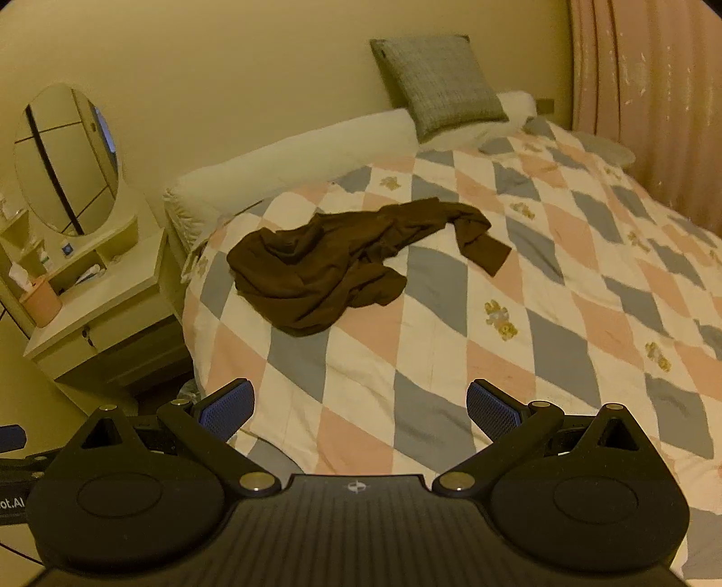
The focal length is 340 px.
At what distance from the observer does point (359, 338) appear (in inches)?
22.96

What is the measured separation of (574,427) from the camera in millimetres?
77

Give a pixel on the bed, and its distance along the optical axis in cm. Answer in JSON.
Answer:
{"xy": [586, 316], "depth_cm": 56.3}

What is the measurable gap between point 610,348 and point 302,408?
1.882ft

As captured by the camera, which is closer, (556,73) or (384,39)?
(384,39)

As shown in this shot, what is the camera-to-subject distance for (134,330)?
848mm

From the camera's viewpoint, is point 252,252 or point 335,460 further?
point 252,252

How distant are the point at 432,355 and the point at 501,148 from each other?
0.81 meters

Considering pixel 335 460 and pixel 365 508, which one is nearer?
pixel 365 508

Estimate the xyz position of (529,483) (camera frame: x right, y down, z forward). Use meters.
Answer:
(0.032, 0.033, 0.053)

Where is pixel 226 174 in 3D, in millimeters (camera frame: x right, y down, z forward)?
(-413, -411, 906)

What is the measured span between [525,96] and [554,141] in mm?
423

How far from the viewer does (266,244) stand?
0.67m

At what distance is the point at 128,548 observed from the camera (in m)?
0.03

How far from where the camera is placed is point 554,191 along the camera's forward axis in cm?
78.6

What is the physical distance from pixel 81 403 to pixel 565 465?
140.7 centimetres

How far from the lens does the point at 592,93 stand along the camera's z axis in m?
1.21

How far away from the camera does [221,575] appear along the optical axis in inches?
1.29
